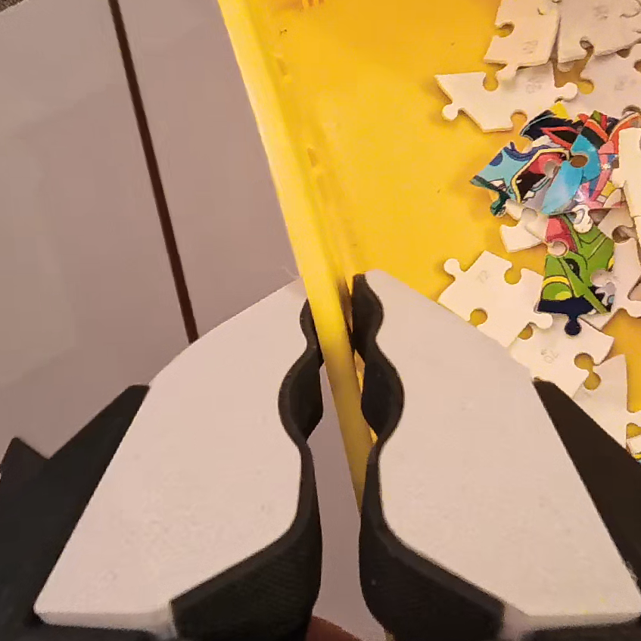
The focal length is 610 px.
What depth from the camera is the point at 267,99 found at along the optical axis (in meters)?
0.119

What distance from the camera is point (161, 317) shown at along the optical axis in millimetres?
350

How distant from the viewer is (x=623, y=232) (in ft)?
0.667

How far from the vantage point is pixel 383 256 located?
8.53 inches

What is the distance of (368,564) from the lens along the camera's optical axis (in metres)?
0.076

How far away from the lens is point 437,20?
0.222 metres

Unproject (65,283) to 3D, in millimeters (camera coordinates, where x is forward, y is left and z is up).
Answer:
(371, 152, 22)

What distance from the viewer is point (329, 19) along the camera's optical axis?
225 mm

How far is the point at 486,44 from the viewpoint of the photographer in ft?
0.720

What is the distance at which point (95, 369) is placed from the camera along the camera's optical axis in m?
0.362
